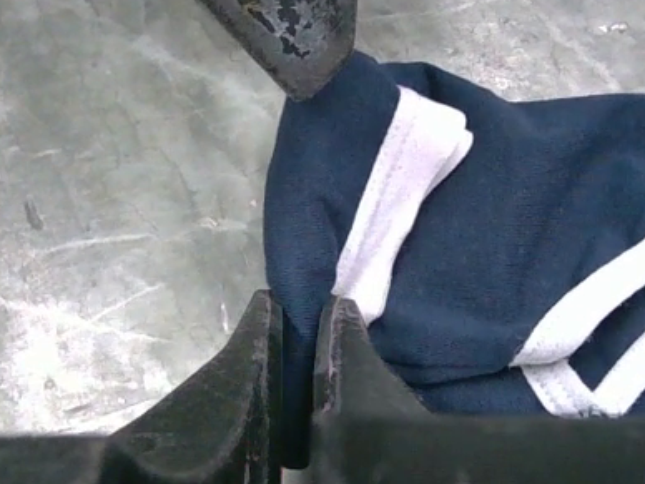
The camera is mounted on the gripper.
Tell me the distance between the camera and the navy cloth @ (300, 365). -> Roughly 4.2 inches.
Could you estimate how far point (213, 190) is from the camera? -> Roughly 6.9 inches.
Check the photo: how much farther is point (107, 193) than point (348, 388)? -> Roughly 3.1 inches.
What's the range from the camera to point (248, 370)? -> Roughly 4.1 inches.
